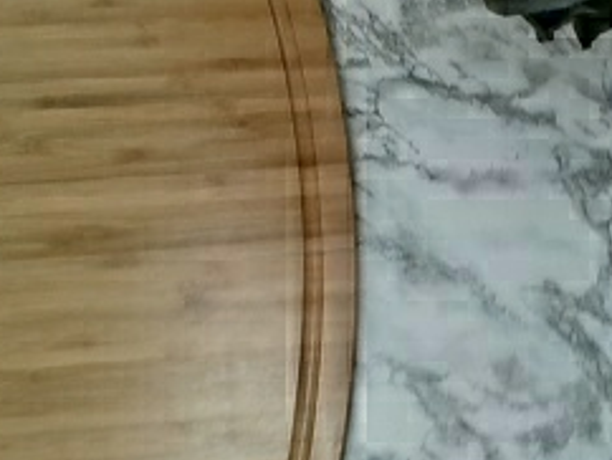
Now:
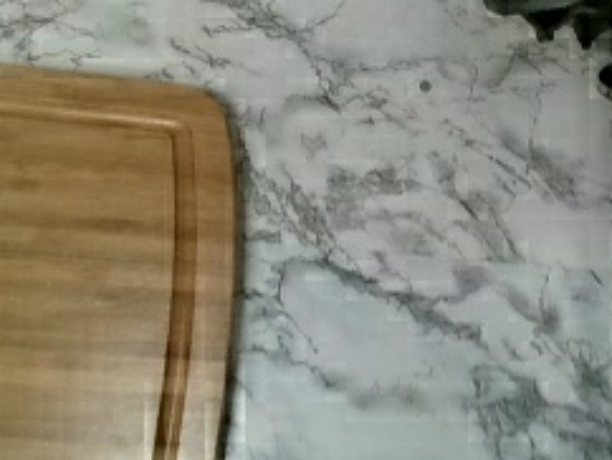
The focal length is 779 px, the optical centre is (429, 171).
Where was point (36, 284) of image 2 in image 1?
[176, 121]
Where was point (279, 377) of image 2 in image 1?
[390, 177]
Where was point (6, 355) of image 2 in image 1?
[164, 182]
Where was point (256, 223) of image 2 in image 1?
[346, 53]
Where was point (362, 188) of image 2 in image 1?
[431, 10]
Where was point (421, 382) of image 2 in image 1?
[510, 165]
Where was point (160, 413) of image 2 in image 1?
[302, 211]
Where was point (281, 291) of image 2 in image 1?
[379, 107]
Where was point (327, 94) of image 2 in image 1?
out of view
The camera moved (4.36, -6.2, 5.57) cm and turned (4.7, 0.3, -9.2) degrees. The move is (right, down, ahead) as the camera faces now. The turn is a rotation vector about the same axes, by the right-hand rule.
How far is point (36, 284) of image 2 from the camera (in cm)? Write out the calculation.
In image 1: (176, 121)
Lens distortion: small
With the camera's turn undone = (176, 121) rotated by (-4.7, -0.3, 9.2) degrees = (179, 145)
Parallax in x = 179 - 36 = 143 px
Pixels from centre = 179 - 429 = -250 px
Depth = (focal length * move right - pixels from centre * move ahead) / parallax = (779 * 4.36 - (-250) * 5.57) / 143 = (3396.44 - (-1392.5)) / 143 = 4788.94 / 143 = 33.5 cm
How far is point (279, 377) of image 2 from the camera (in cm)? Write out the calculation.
In image 1: (390, 177)
Lens distortion: small
With the camera's turn undone = (390, 177) rotated by (-4.7, -0.3, 9.2) degrees = (380, 234)
Parallax in y = 234 - 377 = -143 px
Pixels from centre = 234 - 171 = 63 px
Depth = (focal length * move down - pixels from centre * move ahead) / parallax = (779 * (-6.2) - 63 * 5.57) / (-143) = (-4829.8 - 350.91) / (-143) = -5180.71 / (-143) = 36.2 cm
